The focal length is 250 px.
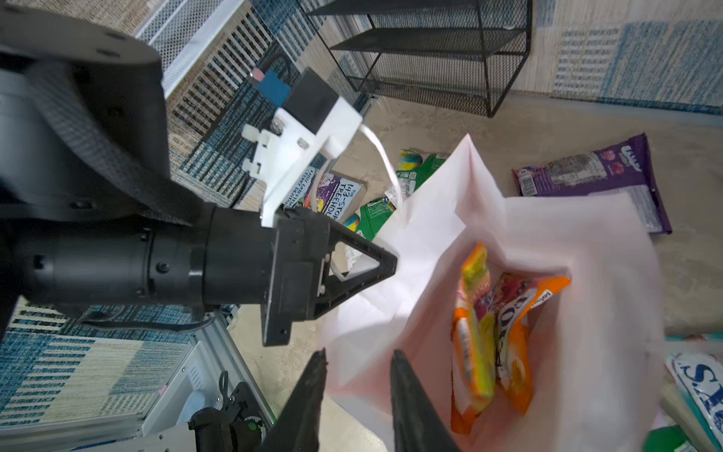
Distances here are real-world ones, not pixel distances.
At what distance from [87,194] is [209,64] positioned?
1.630 ft

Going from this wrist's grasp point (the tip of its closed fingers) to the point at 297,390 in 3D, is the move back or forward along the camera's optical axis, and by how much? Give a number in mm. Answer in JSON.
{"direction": "back", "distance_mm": 21}

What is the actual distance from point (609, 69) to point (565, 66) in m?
0.06

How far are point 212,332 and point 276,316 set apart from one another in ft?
2.05

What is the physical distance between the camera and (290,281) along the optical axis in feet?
0.43

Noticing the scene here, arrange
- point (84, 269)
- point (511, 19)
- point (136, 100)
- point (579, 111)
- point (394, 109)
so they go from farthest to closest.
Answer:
point (394, 109), point (579, 111), point (511, 19), point (84, 269), point (136, 100)

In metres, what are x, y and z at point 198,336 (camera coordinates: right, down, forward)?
(-0.407, 0.270, 0.649)

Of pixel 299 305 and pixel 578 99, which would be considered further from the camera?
pixel 578 99

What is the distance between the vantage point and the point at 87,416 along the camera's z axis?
554 mm

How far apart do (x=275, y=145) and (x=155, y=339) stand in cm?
67.7

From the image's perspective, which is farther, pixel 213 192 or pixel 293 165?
pixel 213 192

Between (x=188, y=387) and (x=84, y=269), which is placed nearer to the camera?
(x=84, y=269)

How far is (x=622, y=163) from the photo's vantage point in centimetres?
34.3

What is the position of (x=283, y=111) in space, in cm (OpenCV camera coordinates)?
(-4.3, -6.2, 15.0)

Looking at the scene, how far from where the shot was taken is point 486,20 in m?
0.41

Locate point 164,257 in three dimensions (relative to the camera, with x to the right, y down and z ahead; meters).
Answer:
(-0.097, 0.016, 0.128)

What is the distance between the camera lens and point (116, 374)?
0.56m

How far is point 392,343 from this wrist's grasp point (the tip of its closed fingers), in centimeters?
11.7

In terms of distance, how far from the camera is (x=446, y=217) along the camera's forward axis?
20.0 cm

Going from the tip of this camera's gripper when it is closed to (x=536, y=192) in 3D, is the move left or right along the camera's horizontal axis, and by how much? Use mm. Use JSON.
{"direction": "right", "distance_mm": 269}

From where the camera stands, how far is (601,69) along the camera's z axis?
1.288 ft

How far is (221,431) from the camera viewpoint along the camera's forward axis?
38.1 cm

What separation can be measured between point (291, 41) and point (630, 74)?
0.60m

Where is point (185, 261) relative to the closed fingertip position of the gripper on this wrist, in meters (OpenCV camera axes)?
(-0.087, -0.032, 0.036)

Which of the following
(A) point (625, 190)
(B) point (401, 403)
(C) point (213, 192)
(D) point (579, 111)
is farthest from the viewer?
(C) point (213, 192)

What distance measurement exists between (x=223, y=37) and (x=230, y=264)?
517mm

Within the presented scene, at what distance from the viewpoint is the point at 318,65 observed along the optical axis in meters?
0.62
